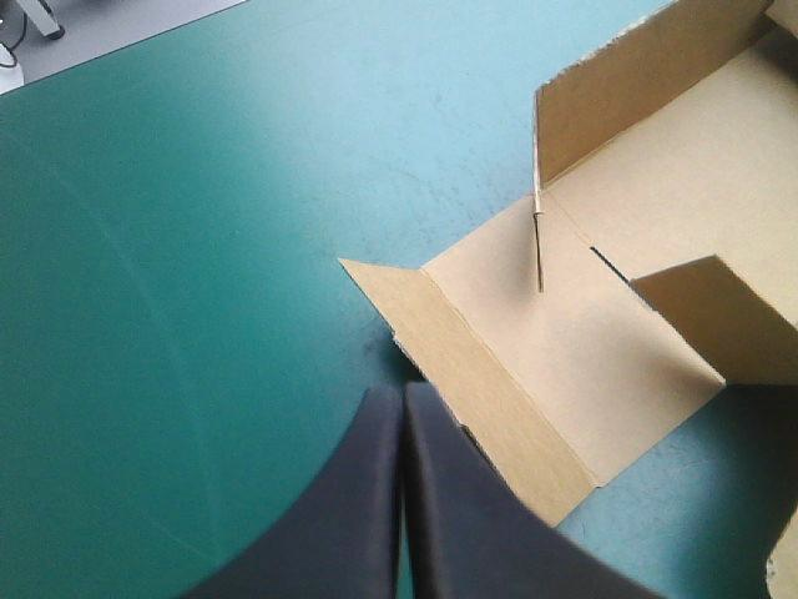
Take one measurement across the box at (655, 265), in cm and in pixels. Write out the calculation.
Real span ≈ 20.4 cm
Edge pixels: (540, 89), (731, 382)
Span in pixels = √((731 - 540)² + (382 - 89)²) = 350 px
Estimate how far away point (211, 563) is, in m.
0.346
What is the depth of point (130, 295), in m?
0.426
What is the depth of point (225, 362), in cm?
39.8
